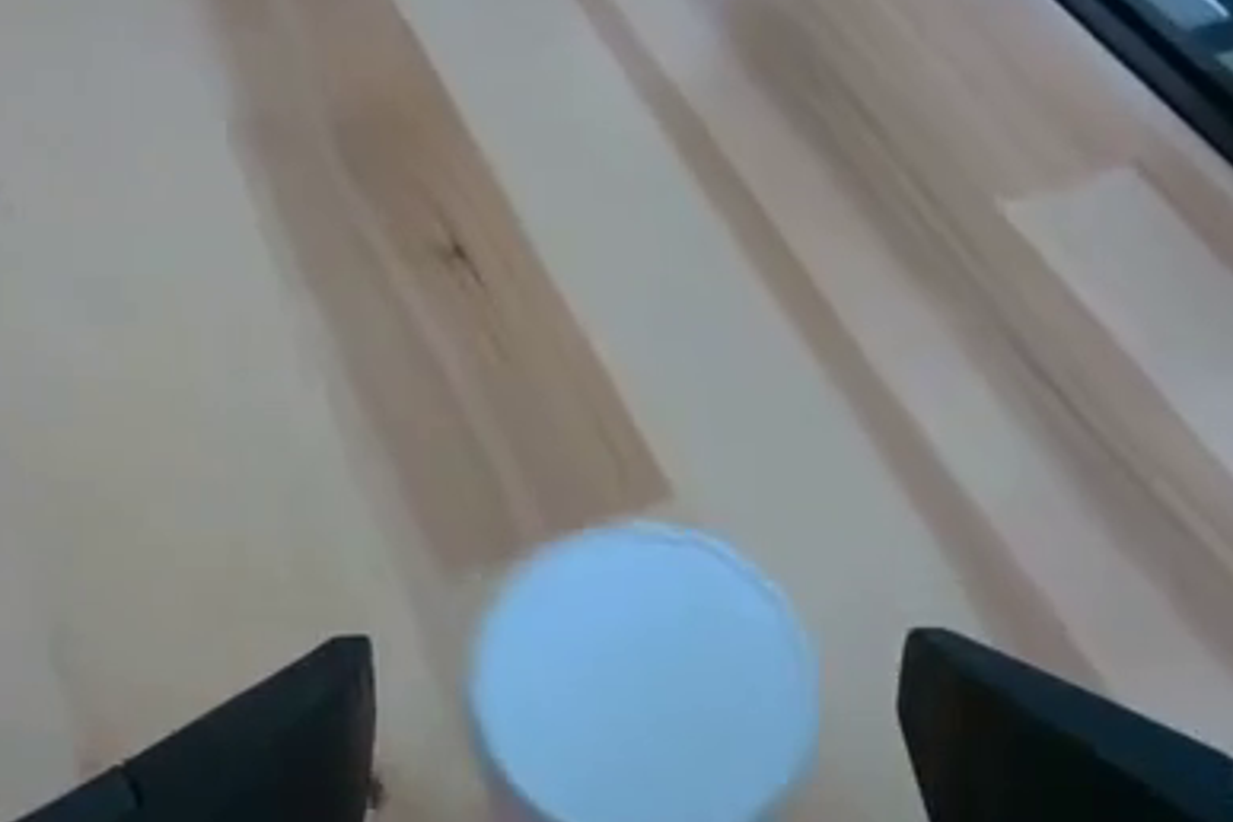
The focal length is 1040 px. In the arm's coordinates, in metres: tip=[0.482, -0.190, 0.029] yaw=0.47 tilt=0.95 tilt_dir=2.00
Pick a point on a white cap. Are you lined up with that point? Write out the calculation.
White cap: at (641, 680)
Going straight down, the gripper lands at: (637, 680)
Offset right in the image ≈ -0.004 m
Offset up in the image ≈ -0.012 m
Image right, in the arm's axes = (cos(yaw), sin(yaw)) = (cos(0.47), sin(0.47)) = (0.892, 0.453)
Image up, in the arm's axes = (-sin(yaw), cos(yaw)) = (-0.453, 0.892)
Move = offset right · image right + offset up · image up = -0.004 · (0.892, 0.453) + (-0.012) · (-0.453, 0.892) = (0.002, -0.013) m
Goal = tip + move = (0.482, -0.190) + (0.002, -0.013) = (0.484, -0.203) m
Length of the move = √(0.002² + (-0.013)²) = 0.013 m
Lined up (within 0.02 m)? 0.013 < 0.02, so yes
